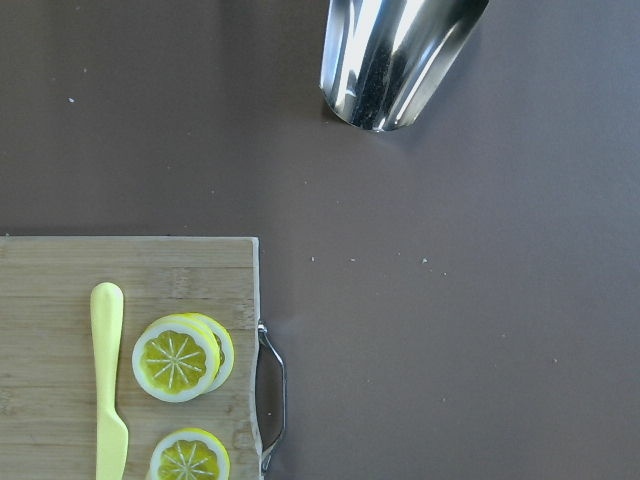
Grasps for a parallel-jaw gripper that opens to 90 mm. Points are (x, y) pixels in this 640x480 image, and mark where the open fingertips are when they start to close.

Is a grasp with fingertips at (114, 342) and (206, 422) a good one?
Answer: No

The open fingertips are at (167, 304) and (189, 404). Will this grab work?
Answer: Yes

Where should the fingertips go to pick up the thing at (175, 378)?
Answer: [[138, 315], [230, 397]]

